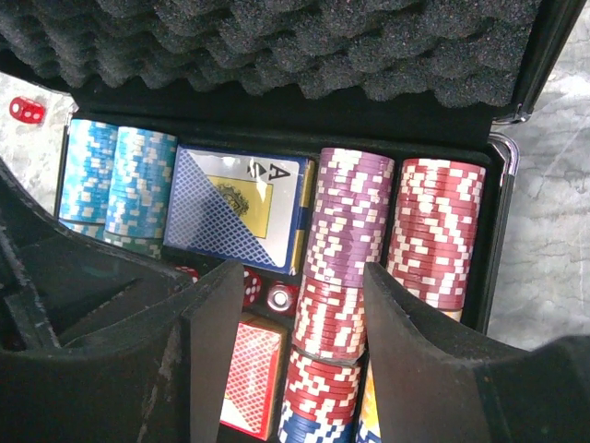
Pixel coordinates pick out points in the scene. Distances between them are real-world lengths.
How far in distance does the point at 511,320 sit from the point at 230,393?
0.165 metres

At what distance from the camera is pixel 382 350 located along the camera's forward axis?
0.331ft

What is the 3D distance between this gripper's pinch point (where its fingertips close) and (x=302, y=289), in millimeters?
65

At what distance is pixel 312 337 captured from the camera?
0.203 metres

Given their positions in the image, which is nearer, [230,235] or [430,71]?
[430,71]

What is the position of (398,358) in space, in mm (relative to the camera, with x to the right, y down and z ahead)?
(22, 28, 82)

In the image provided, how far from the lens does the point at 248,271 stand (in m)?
0.245

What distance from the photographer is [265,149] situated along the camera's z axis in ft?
0.777

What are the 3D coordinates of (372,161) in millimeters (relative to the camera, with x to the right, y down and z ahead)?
(38, -30, 194)

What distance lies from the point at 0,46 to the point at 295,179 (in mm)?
188

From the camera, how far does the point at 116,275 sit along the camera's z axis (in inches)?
7.70

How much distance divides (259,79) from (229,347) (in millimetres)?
139

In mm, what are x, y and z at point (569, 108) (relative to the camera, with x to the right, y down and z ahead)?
(141, -58, 197)

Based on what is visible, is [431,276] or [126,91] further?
[126,91]

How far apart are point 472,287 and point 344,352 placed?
7.0 cm

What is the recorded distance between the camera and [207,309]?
0.106 m

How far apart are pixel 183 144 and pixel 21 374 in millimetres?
224

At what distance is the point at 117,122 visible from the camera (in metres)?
0.268

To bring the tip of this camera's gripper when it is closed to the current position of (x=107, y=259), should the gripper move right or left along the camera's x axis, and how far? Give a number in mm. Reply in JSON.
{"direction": "left", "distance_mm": 89}

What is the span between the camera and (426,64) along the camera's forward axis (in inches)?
6.24

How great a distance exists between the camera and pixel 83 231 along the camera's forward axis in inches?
10.82

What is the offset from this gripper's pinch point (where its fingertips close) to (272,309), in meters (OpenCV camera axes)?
(-0.015, 0.034, 0.088)

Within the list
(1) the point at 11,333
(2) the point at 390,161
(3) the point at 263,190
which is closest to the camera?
(1) the point at 11,333

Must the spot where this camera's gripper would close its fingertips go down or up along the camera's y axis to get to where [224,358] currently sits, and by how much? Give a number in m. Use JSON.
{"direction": "down", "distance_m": 0.024}

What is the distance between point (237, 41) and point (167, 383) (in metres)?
0.137

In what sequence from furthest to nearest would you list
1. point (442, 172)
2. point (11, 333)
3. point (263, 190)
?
point (263, 190), point (442, 172), point (11, 333)

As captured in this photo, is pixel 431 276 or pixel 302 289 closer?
pixel 431 276
